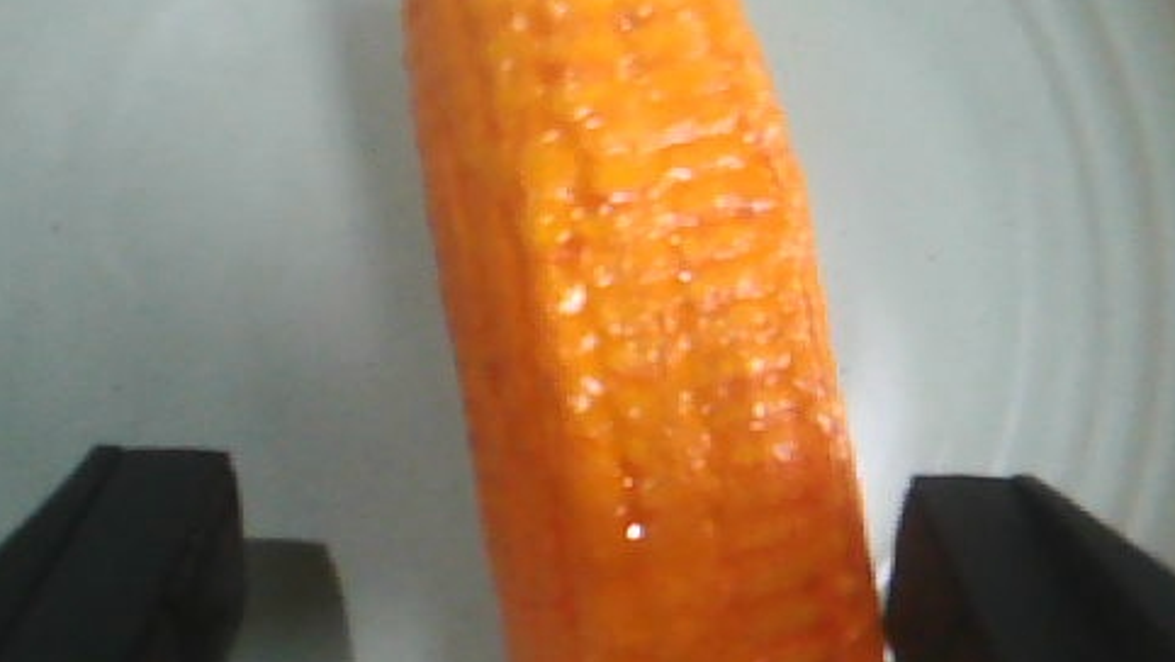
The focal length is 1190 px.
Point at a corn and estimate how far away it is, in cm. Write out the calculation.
Pixel: (667, 492)
Endpoints: (459, 360), (821, 299)
Size in pixels = √((821 - 459)² + (360 - 299)²) = 367 px
Real size ≈ 3.6 cm
Distance = focal length · real size / size in pixels = 1190 · 3.6 / 367 = 11.7 cm
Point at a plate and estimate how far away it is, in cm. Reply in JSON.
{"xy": [105, 166], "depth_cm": 14.3}
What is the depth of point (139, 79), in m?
0.14
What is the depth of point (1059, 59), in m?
0.16
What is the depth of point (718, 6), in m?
0.12
